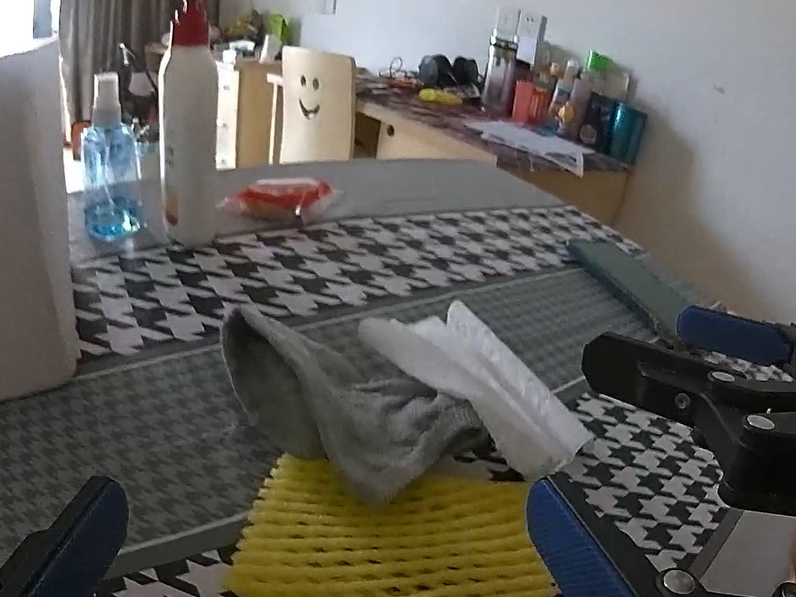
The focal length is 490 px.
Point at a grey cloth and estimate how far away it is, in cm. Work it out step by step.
Pixel: (381, 430)
Opposite edges: (227, 369), (436, 461)
Span in the image = √((436 - 227)² + (461 - 369)²) = 228 px
Actual span ≈ 9.0 cm
Distance = focal length × actual span / span in the image = 490 × 9.0 / 228 = 19.3 cm
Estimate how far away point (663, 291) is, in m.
0.36
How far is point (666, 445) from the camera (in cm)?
22.6
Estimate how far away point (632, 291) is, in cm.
34.8
